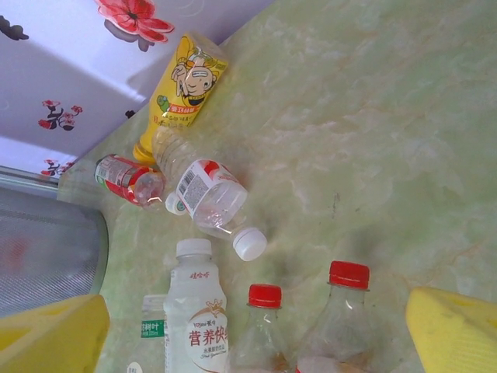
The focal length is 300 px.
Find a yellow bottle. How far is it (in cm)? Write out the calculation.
Pixel: (197, 65)
Edge pixels: (155, 90), (197, 112)
Apparent span = √((197 − 155)² + (112 − 90)²) = 47 px
True span ≈ 6.4 cm
Depth = focal length × true span / apparent span = 300 × 6.4 / 47 = 40.9 cm
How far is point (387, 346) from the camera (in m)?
0.236
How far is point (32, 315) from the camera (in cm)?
7.6
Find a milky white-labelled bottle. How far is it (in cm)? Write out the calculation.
Pixel: (196, 299)
Edge pixels: (164, 306), (225, 305)
Apparent span = √((225 − 164)² + (306 − 305)²) = 61 px
True span ≈ 6.4 cm
Depth = focal length × true span / apparent span = 300 × 6.4 / 61 = 31.5 cm
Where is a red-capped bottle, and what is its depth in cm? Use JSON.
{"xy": [259, 351], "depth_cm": 28.3}
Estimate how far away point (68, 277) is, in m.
0.499
